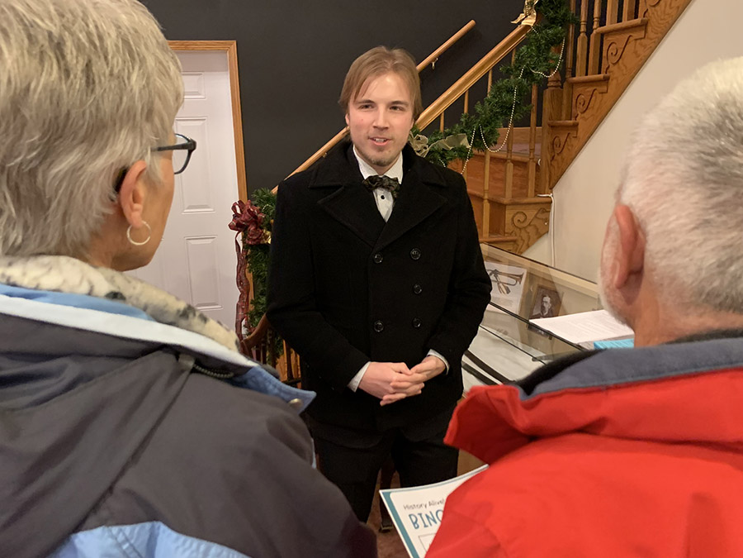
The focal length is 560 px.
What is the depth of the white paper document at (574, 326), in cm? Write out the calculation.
Edges: (529, 321), (632, 334)
Real span ≈ 33.0 cm
Apparent span = √((632 - 529)² + (334 - 321)²) = 104 px
Distance from the camera = focal length × real span / apparent span = 560 × 33.0 / 104 = 177.7 cm
